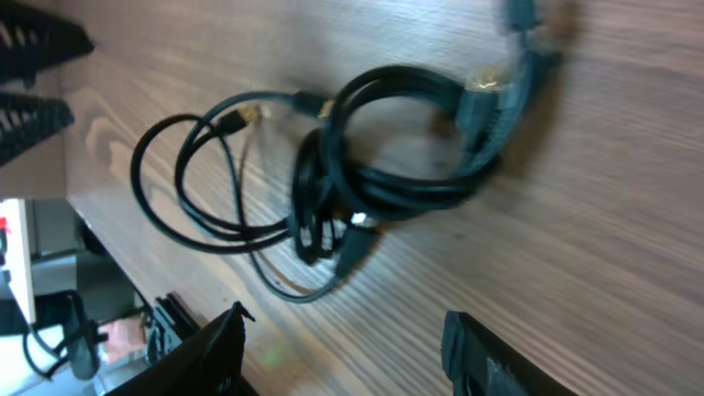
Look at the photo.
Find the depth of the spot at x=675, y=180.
About 13.7cm
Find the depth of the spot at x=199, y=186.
About 35.6cm
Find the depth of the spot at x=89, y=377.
About 198.7cm
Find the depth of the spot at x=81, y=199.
About 60.3cm
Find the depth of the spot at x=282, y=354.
About 31.4cm
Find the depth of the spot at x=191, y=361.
About 6.4cm
